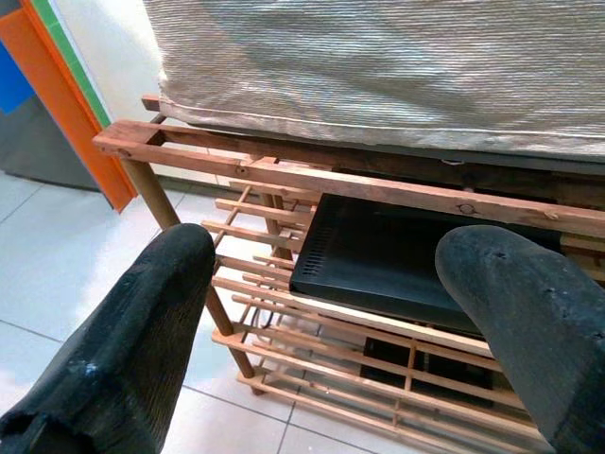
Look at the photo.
Operator: For point (143,315) and point (471,194), whose distance to the camera is larger?
Robot: Point (471,194)
Operator: For point (513,201) and point (59,107), whose distance to the camera is larger?
Robot: Point (59,107)
Operator: For point (581,226) and point (572,78), whose distance to the camera is larger?
Robot: Point (581,226)
Operator: Point (235,404) — depth?
Robot: Around 79.4 cm
